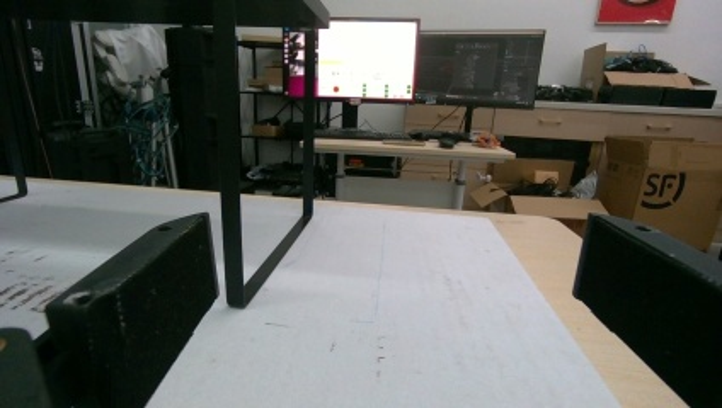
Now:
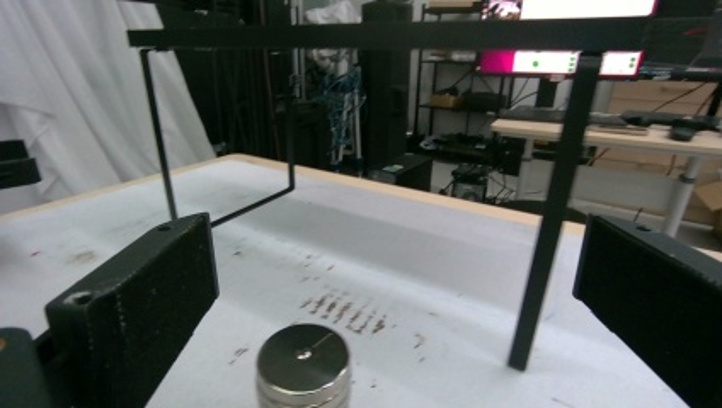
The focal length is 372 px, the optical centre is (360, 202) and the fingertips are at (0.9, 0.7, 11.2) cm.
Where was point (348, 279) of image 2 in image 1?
[59, 266]
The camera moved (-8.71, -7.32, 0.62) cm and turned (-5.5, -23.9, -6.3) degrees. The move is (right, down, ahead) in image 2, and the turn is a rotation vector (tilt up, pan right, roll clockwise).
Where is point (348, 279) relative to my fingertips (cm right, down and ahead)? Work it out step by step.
Same point in image 1: (59, 266)
Lens distortion: small
Corrected for the turn = (59, 266) rotated by (5.5, 23.9, 6.3) degrees = (259, 201)
Disparity in x = 259 - 348 = -89 px
Pixels from centre = 259 - 360 = -101 px
Depth = (focal length * move right - pixels from centre * move ahead) / disparity = (372 * (-8.71) - (-101) * 0.62) / (-89) = (-3240.12 - (-62.62)) / (-89) = -3177.5 / (-89) = 35.7 cm
Right of the camera = (x - centre x) * depth / focal length = (348 - 360) * 35.7 / 372 = -1.2 cm
Down from the camera = (y - centre y) * depth / focal length = (279 - 202) * 35.7 / 372 = 7.4 cm
Offset = (right, down, depth) - fingertips = (-1.2, 7.4, 35.7) - (0.9, 0.7, 11.2) = (-2.1, 6.7, 24.5) cm
Would the fingertips close on that exact spot? no
